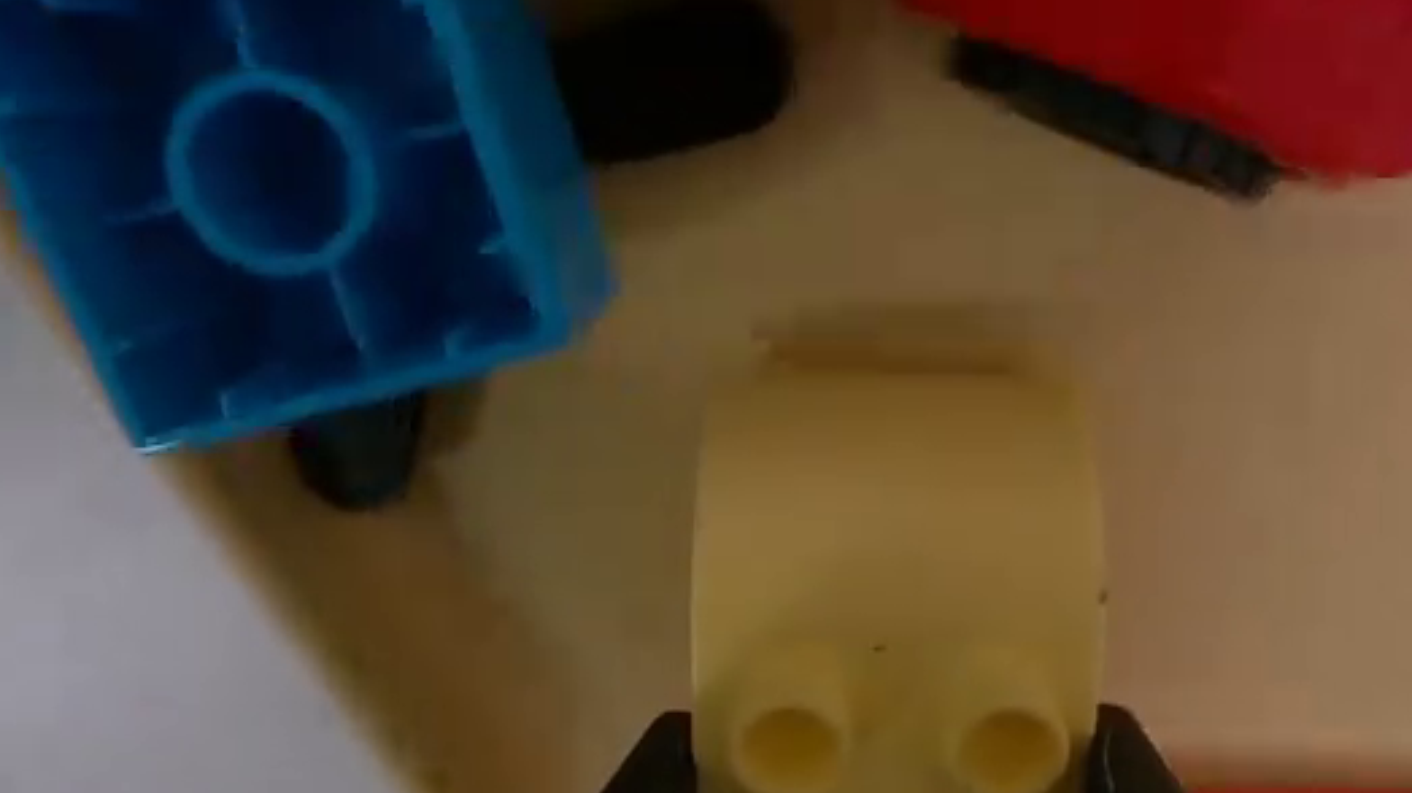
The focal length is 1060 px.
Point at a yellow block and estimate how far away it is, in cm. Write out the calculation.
Pixel: (900, 519)
Opposite edges: (692, 641), (1103, 650)
Span in the image = sqrt((1103 - 692)**2 + (650 - 641)**2) = 411 px
Physical span ~ 3.1 cm
Depth = focal length * physical span / span in the image = 1060 * 3.1 / 411 = 8.0 cm
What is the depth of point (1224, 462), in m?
0.10
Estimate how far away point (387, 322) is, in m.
0.07
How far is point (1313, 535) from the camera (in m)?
0.11
